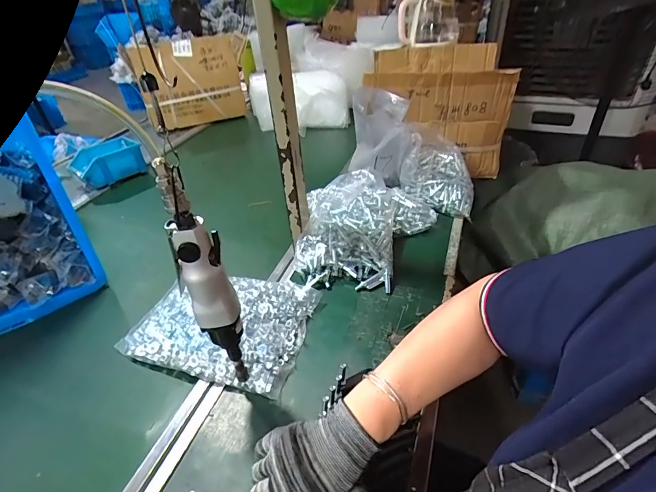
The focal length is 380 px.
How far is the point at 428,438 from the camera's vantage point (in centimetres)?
47.1

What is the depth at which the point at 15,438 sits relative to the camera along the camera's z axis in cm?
49.4

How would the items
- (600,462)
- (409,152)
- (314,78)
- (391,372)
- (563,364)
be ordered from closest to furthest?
(600,462) < (563,364) < (391,372) < (409,152) < (314,78)

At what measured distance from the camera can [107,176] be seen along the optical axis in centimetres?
105.6

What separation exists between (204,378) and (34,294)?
1.256ft

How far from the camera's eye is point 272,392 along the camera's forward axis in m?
0.52

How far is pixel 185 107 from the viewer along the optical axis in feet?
4.59

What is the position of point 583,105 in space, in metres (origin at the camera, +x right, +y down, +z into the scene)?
(1.299, -0.716, 1.923)

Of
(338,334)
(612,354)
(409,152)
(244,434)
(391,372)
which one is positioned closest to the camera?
(612,354)

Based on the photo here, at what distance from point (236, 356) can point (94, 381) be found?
0.24 metres

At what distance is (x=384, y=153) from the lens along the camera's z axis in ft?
2.77

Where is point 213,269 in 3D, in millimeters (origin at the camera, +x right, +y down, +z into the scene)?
(-126, 25, 414)

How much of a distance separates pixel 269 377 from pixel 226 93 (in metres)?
1.21

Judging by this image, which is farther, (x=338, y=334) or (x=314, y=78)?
(x=314, y=78)

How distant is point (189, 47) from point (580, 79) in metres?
1.88

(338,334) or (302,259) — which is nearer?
(338,334)

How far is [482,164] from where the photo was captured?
0.96m

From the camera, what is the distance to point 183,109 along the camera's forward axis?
1.40 metres

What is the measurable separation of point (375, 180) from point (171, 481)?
63.5 cm

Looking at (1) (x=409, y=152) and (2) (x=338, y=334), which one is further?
(1) (x=409, y=152)

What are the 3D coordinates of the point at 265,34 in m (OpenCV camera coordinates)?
(-0.082, -0.279, 0.499)

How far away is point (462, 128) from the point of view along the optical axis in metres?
0.89

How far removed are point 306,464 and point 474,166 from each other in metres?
0.83
